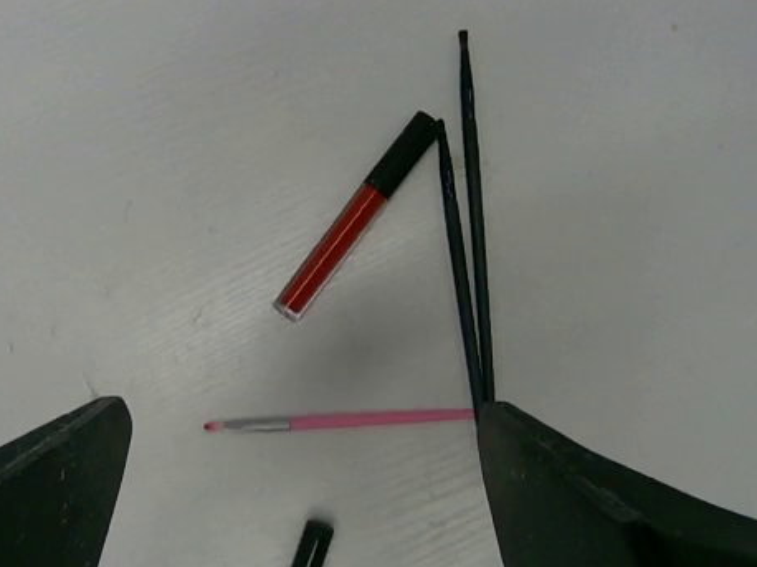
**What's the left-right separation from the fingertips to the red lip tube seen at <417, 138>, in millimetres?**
42 mm to the right.

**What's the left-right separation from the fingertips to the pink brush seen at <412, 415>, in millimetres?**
42 mm to the right.

